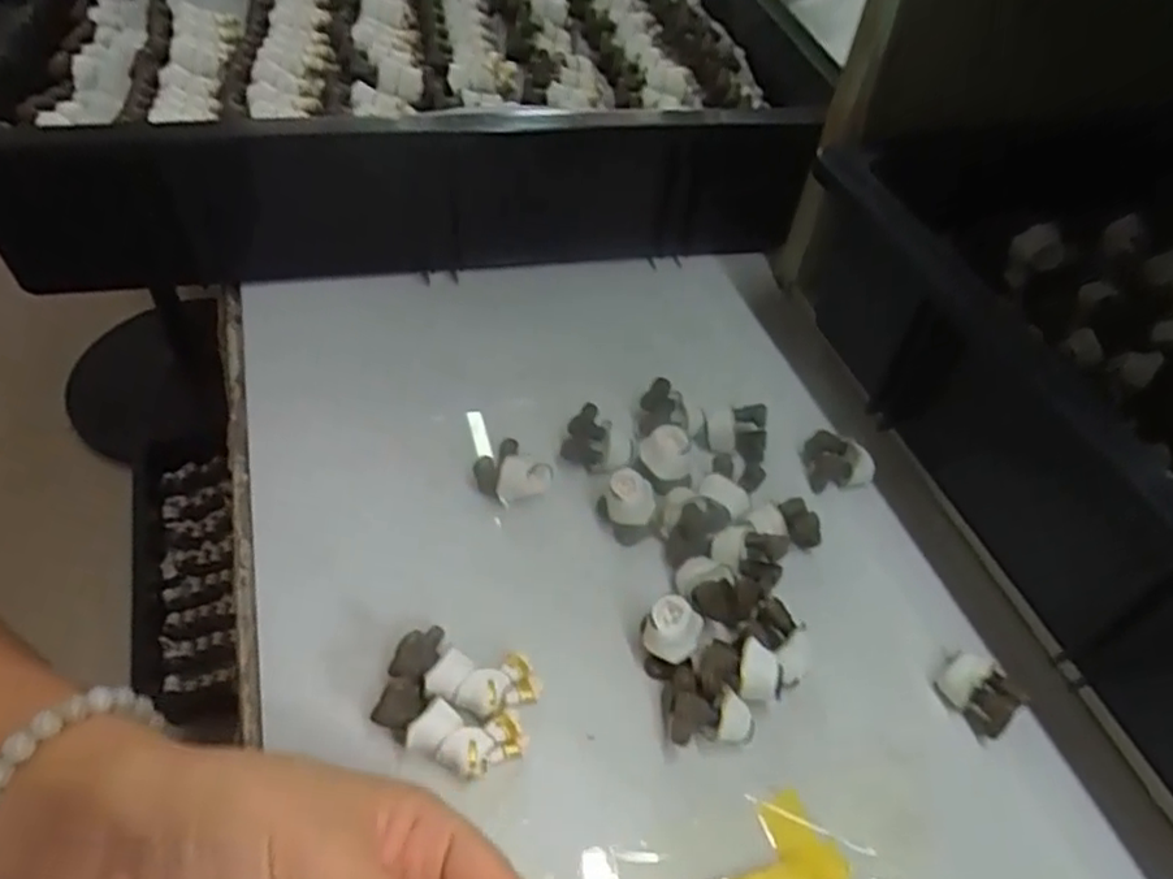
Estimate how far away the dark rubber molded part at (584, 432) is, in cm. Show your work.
Edge pixels: (588, 402), (588, 470)
Actual size ≈ 3.0 cm
Size in pixels = 470 − 402 = 68 px
Focal length ≈ 800 px
Distance = focal length × actual size / size in pixels = 800 × 3.0 / 68 = 35.3 cm
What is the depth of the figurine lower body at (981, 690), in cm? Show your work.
Edge pixels: (946, 659), (1010, 722)
Actual size ≈ 3.3 cm
Size in pixels = √((1010 − 946)² + (722 − 659)²) = 90 px
Distance = focal length × actual size / size in pixels = 800 × 3.3 / 90 = 29.3 cm
